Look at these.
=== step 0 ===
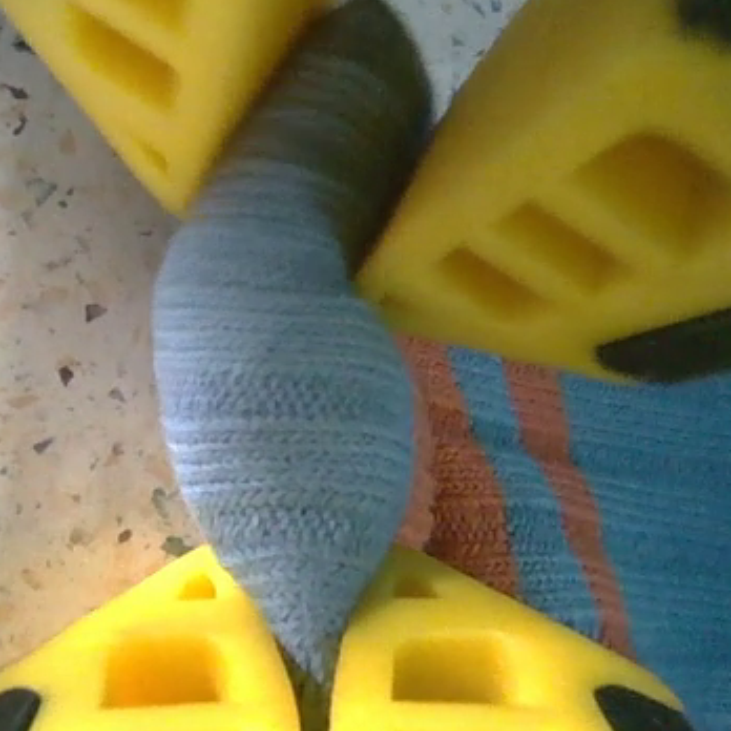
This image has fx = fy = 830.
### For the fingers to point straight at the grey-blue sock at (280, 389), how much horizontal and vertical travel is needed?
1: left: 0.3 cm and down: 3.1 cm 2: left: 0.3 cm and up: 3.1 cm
2

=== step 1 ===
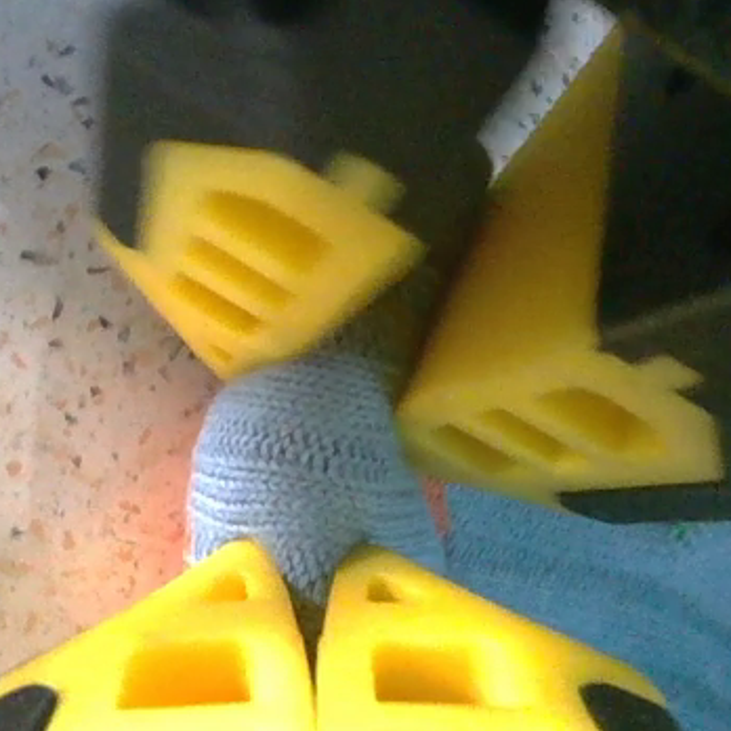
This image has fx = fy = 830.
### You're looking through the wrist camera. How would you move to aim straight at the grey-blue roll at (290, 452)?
left: 0.3 cm and up: 1.8 cm

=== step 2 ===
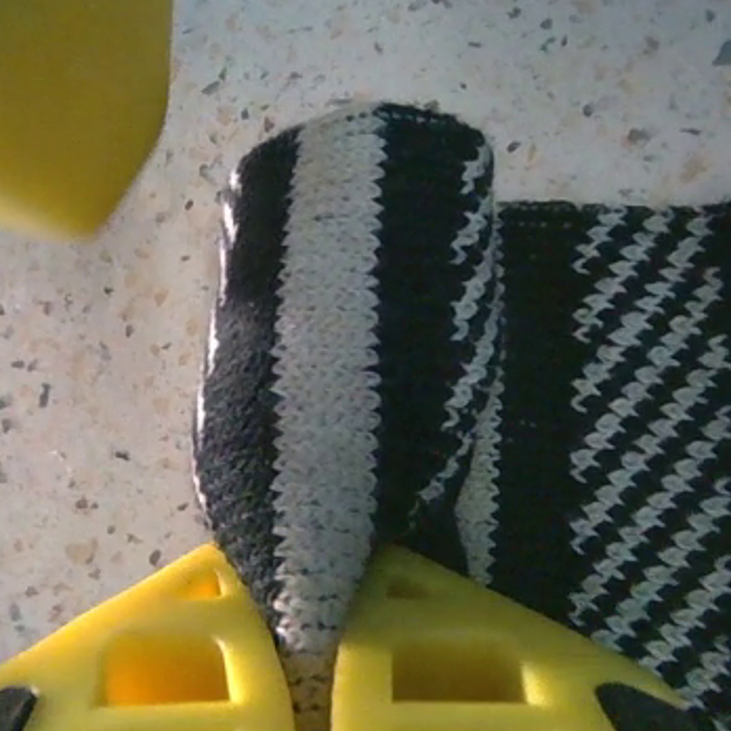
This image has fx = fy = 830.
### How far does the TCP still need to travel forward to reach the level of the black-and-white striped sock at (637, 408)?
0.9 cm

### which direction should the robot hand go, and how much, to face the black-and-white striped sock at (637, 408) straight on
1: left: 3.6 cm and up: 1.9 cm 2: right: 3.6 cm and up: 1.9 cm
2

